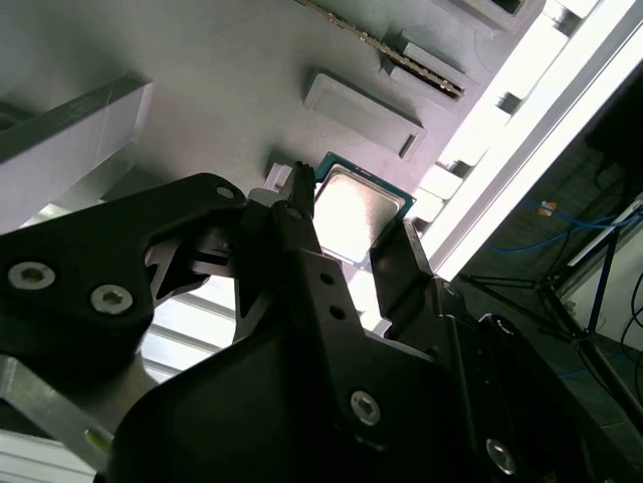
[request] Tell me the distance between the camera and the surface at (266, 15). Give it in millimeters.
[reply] 173 mm
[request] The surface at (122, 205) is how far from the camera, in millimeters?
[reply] 90 mm
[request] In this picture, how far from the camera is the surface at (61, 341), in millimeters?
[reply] 63 mm
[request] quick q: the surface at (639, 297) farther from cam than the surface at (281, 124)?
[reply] yes
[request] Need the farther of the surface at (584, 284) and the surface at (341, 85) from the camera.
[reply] the surface at (584, 284)
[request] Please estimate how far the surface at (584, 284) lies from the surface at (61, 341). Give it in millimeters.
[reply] 1364 mm
